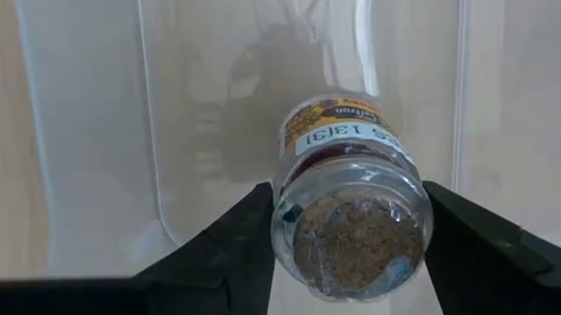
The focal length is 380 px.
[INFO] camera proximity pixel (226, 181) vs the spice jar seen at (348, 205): The spice jar seen at (348, 205)
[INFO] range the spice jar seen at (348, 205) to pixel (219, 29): 90 mm
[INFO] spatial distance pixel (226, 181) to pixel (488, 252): 102 mm
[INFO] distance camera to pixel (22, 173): 151 mm
